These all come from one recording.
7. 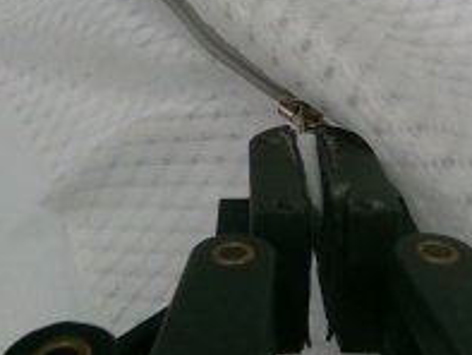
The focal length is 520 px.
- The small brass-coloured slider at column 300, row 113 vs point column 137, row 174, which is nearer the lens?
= small brass-coloured slider at column 300, row 113
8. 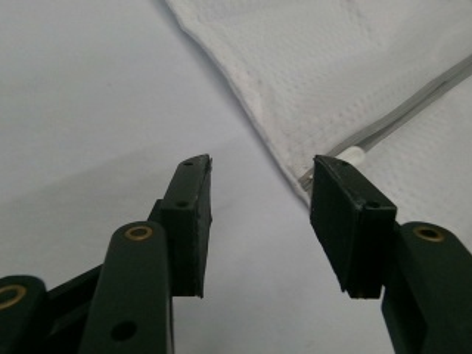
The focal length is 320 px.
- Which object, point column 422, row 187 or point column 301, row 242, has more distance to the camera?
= point column 422, row 187
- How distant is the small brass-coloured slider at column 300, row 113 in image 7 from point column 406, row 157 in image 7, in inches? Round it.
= 1
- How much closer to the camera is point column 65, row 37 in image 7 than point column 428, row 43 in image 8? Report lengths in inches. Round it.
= 3
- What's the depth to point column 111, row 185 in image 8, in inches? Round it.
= 5
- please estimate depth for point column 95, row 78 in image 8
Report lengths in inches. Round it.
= 6
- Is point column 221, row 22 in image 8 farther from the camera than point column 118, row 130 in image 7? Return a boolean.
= true
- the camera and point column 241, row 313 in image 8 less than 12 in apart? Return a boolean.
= true
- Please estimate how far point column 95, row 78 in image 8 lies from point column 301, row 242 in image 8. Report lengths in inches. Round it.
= 5
